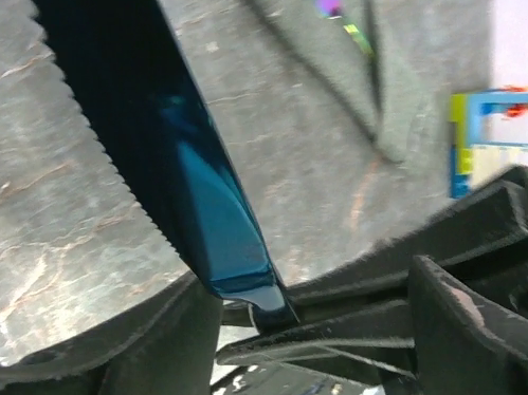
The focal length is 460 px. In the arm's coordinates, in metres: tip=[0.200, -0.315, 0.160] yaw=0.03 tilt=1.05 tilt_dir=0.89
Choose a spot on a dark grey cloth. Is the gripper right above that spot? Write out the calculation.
Dark grey cloth: at (377, 86)
Spot straight below the gripper: (102, 216)
Offset right in the image ≈ 0.229 m
Offset up in the image ≈ 0.085 m
Image right, in the arm's axes = (cos(yaw), sin(yaw)) = (cos(0.03), sin(0.03)) = (1.000, 0.030)
Image up, in the arm's axes = (-sin(yaw), cos(yaw)) = (-0.030, 1.000)
Move = offset right × image right + offset up × image up = 0.229 × (1.000, 0.030) + 0.085 × (-0.030, 1.000) = (0.226, 0.092) m
Goal = tip + move = (0.200, -0.315) + (0.226, 0.092) = (0.426, -0.223) m
Distance to move = √(0.226² + 0.092²) = 0.244 m
Lined up (within 0.02 m)? 0.244 ≥ 0.02, so no
